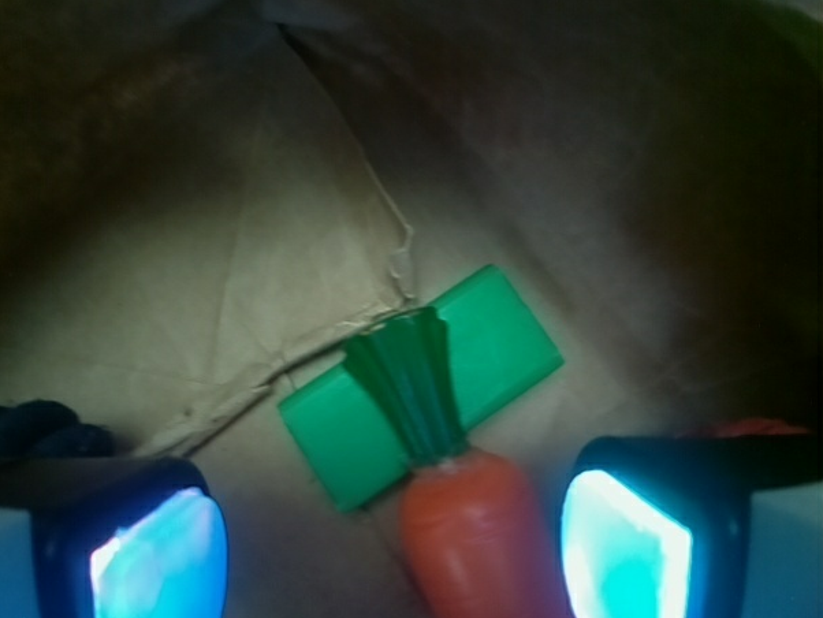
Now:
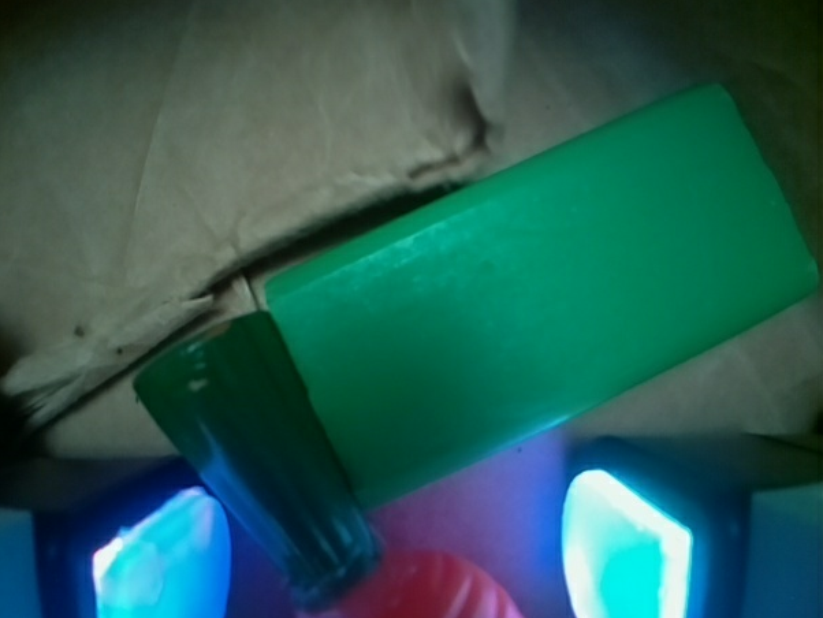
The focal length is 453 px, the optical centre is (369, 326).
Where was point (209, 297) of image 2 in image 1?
[267, 386]
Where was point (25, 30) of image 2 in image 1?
[130, 223]
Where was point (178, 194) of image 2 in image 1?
[243, 329]
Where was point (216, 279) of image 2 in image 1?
[271, 376]
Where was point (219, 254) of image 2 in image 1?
[273, 363]
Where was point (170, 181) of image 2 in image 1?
[238, 321]
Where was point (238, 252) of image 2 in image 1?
[284, 362]
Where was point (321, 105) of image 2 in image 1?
[323, 277]
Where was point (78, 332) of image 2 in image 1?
[187, 413]
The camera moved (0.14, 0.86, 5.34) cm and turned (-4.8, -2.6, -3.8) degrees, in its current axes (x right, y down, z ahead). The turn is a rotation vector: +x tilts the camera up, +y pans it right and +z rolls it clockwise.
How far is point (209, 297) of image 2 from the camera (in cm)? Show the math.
Match in image 1: (267, 386)
Lens distortion: small
Without the rotation = (267, 386) rotated by (4.8, 2.6, 3.8) degrees = (287, 341)
Shift in x = 287 - 209 = 78 px
Pixels from centre = 287 - 369 = -82 px
Depth = (focal length * move right - pixels from centre * move ahead) / shift = (453 * 0.14 - (-82) * 5.34) / 78 = (63.42 - (-437.88)) / 78 = 501.3 / 78 = 6.4 cm
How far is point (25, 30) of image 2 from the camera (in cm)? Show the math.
Match in image 1: (130, 223)
Lens distortion: too large to triangulate
Depth ~ 7.1 cm
